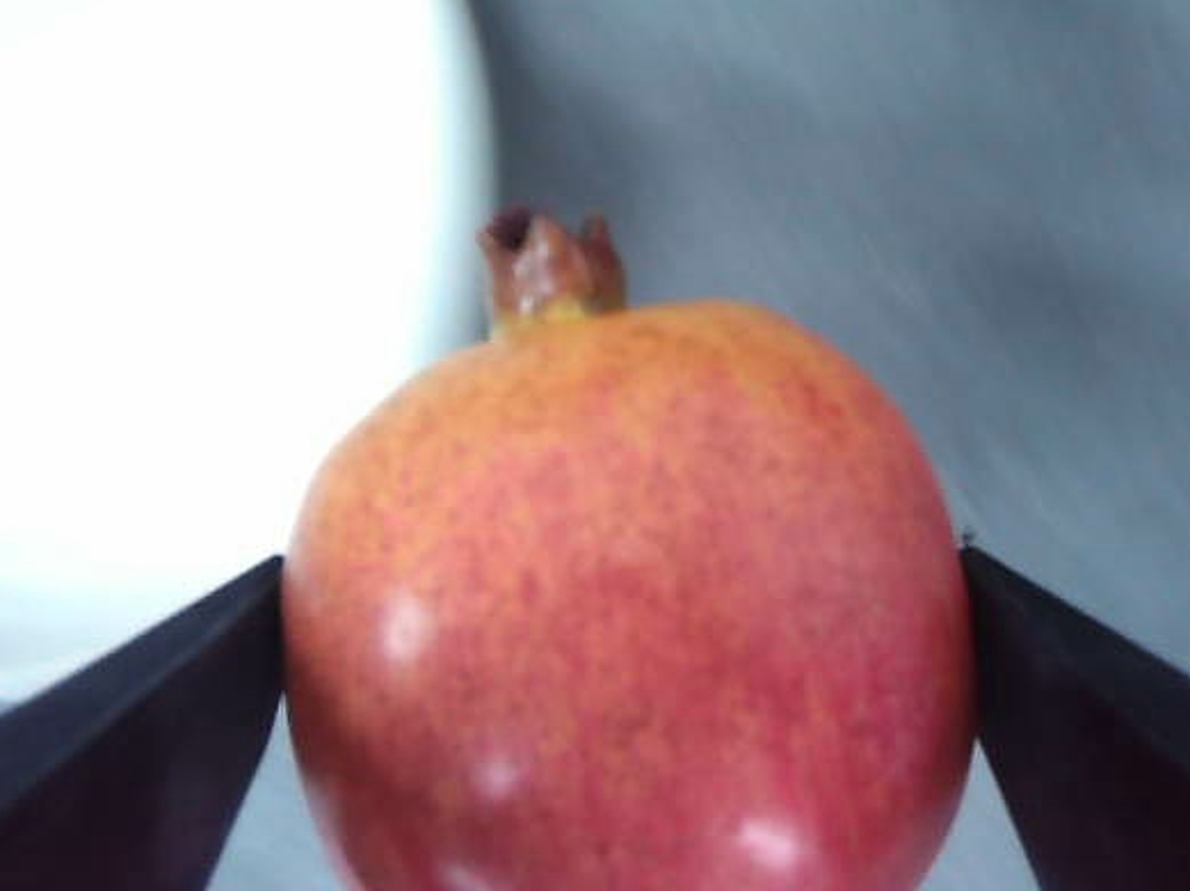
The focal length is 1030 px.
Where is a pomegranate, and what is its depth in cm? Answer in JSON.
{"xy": [626, 604], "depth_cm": 9.1}
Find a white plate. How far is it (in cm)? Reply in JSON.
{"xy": [183, 193], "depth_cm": 20.9}
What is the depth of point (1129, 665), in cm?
9.6
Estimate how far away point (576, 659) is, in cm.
9.0
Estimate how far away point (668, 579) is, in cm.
9.2
